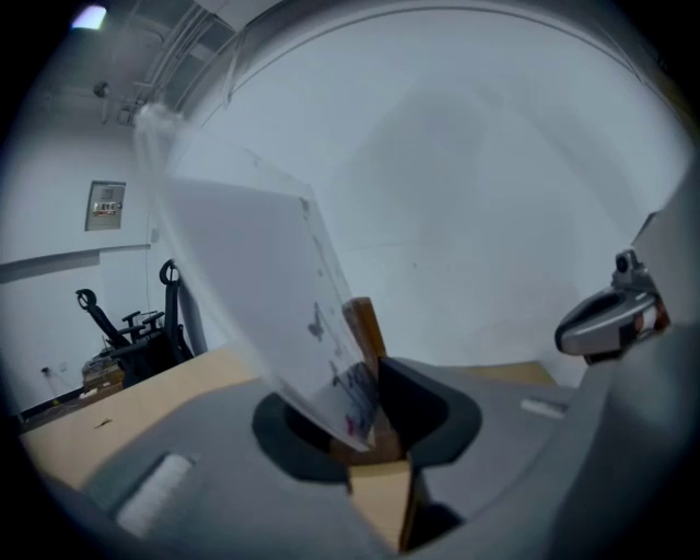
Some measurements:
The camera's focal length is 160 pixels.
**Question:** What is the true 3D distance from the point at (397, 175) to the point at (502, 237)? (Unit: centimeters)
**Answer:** Roughly 27.1cm in a straight line.

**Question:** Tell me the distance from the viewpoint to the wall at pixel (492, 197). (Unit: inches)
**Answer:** 10.7in from the camera.

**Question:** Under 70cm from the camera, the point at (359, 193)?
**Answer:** Yes.

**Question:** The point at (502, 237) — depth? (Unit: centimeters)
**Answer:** Somewhere near 27.8cm.

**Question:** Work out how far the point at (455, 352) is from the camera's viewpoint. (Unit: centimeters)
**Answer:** Around 34.4cm.

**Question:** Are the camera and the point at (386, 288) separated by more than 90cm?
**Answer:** No.

